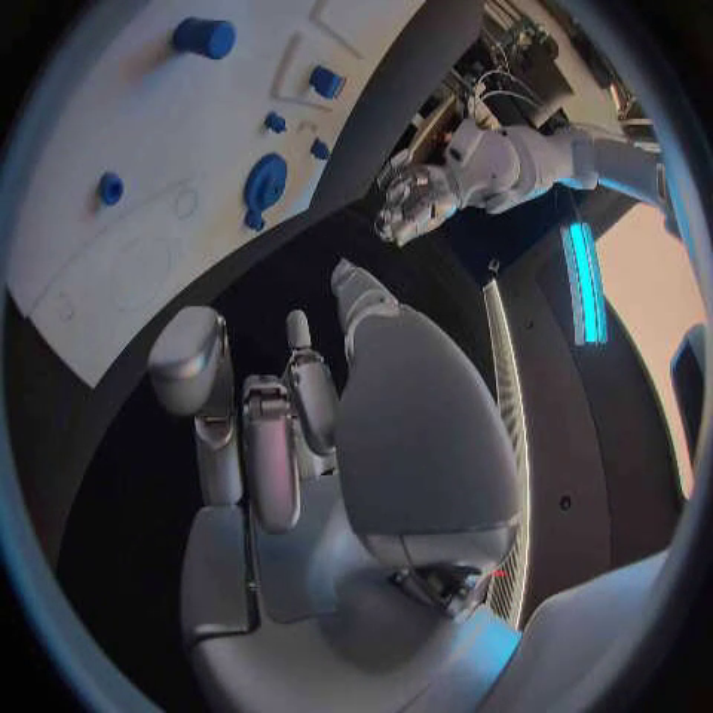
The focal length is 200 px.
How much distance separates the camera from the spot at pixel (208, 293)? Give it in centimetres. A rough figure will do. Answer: 24
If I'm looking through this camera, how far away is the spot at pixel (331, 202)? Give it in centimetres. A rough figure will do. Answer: 45
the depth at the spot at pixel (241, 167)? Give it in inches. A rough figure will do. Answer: 6
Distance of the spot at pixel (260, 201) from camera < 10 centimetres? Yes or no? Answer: No
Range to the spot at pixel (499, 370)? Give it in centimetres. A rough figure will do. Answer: 162
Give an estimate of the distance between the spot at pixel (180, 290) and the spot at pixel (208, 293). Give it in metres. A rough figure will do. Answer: 0.07
